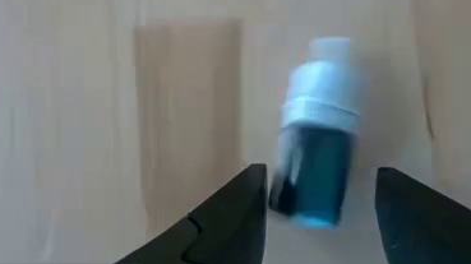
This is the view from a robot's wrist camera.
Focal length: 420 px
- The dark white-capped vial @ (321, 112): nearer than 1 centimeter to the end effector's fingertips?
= nope
